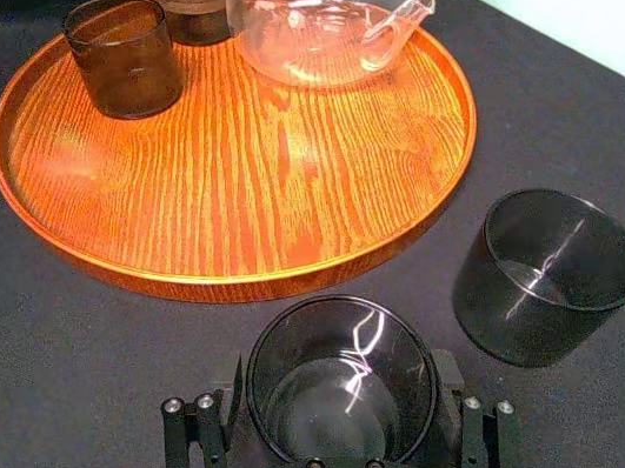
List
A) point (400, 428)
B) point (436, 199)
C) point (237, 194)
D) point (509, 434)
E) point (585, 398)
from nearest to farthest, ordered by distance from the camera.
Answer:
point (509, 434) < point (400, 428) < point (585, 398) < point (436, 199) < point (237, 194)

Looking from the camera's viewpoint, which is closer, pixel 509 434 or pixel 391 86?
pixel 509 434

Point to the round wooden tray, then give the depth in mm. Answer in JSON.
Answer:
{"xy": [235, 182], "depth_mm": 291}

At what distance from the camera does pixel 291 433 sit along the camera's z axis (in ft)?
0.610

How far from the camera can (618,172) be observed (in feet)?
0.991

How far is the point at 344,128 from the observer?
32.4 cm

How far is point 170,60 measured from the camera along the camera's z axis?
1.047ft

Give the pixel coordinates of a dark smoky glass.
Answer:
[339,349]

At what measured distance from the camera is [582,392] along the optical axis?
212mm

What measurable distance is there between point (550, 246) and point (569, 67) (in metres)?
0.225

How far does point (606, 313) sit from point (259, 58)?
0.273 m

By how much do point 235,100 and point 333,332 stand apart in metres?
0.216

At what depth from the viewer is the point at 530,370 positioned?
0.219 metres

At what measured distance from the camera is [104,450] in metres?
0.196

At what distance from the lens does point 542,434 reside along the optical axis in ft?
0.660

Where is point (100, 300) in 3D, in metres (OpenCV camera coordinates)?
(-0.110, 0.034, 0.241)

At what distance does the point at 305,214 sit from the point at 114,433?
14.7 cm

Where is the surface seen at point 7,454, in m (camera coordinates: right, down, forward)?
(-0.127, 0.092, 0.196)

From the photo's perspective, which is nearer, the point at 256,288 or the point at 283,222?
the point at 256,288
